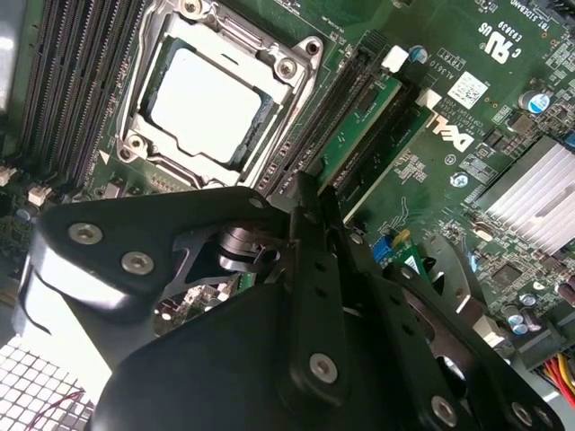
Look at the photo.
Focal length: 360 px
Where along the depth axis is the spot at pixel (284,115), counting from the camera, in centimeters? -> around 16.5 cm
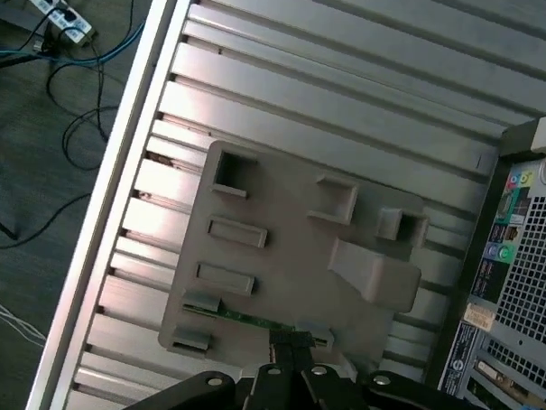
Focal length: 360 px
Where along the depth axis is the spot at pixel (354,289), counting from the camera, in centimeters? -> around 35.1 cm
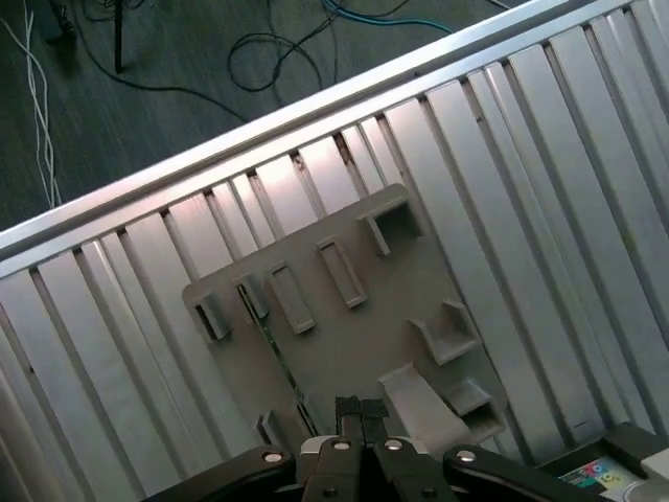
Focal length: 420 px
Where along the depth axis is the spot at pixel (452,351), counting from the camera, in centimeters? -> around 31.5 cm
